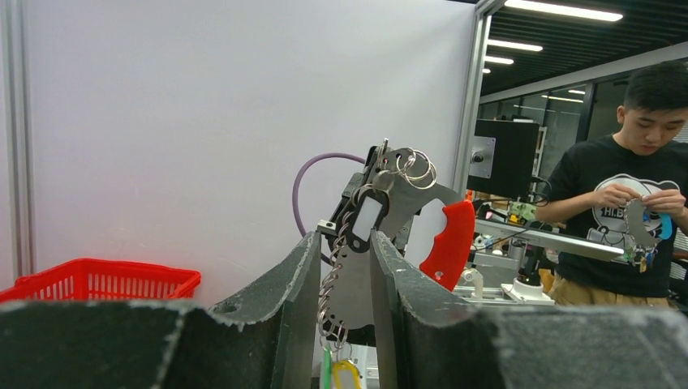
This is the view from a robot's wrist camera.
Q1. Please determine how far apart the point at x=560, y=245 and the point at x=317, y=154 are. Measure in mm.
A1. 676

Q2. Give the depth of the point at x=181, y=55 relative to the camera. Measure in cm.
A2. 78.5

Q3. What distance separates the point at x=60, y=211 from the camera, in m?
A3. 0.830

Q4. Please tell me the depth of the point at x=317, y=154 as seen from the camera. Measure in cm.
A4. 83.9

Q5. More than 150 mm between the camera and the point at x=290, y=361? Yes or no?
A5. no

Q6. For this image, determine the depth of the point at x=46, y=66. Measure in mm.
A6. 773

